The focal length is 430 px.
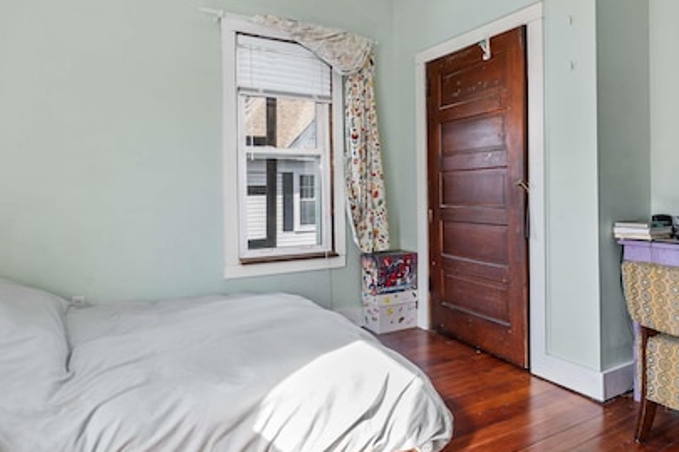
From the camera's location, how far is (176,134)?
2698 millimetres

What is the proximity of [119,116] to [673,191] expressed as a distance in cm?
329

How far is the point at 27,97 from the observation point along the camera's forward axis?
7.30 ft

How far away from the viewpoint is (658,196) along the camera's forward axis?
270 cm

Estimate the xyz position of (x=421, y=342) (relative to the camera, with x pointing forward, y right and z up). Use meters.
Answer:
(3.31, 0.58, -0.85)

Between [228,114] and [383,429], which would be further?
[228,114]

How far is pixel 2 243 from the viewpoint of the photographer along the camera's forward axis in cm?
221

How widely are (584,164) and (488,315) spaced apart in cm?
116

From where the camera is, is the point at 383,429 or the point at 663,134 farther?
the point at 663,134

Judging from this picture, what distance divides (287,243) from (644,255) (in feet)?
7.05

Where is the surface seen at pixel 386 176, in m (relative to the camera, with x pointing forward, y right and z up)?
(3.66, 0.37, 0.43)

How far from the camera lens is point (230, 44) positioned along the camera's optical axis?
9.26 feet

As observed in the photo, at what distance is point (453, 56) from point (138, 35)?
2180 mm

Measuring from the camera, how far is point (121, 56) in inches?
97.6

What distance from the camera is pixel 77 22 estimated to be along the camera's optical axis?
2.33 m

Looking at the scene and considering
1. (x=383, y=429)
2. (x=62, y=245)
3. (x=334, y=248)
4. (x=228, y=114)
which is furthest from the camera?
(x=334, y=248)

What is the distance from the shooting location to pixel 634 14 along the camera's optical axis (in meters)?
2.57

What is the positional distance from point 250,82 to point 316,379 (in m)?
2.14

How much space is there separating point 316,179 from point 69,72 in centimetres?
182

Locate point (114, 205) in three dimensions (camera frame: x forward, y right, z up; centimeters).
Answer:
(252, -141, 13)

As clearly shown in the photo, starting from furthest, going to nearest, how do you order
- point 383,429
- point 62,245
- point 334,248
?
point 334,248 > point 62,245 > point 383,429

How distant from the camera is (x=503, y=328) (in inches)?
117

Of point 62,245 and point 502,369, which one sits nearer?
point 62,245
